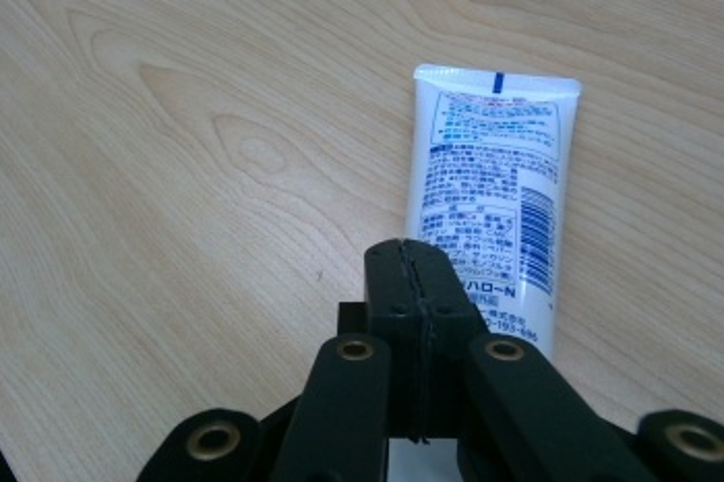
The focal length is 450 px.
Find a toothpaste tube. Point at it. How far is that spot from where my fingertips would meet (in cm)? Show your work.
Where the fingertips would meet: at (398, 282), depth ≈ 11.2 cm
Toothpaste tube: at (493, 116), depth ≈ 15.2 cm
Forward = object depth - fingertip depth = 15.2 - 11.2 = 4.0 cm
Right of the fingertips ≈ 3.6 cm
Down from the fingertips ≈ -5.3 cm
Straight-line distance = √(forward² + right² + down²) = √(4.0² + 3.6² + (-5.3)²) = 7.6 cm
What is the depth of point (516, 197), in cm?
12.5
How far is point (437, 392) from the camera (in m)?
0.079
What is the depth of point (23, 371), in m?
0.150
